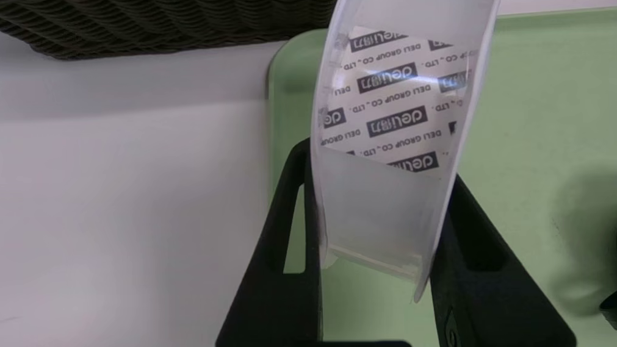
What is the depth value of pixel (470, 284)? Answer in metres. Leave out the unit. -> 0.072
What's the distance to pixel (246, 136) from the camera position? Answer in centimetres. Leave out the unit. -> 25.6
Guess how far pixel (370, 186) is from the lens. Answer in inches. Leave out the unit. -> 3.7
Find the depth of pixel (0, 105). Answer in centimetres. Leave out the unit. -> 28.7
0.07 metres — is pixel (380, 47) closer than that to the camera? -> nope
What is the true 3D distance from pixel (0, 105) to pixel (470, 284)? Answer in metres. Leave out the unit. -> 0.333
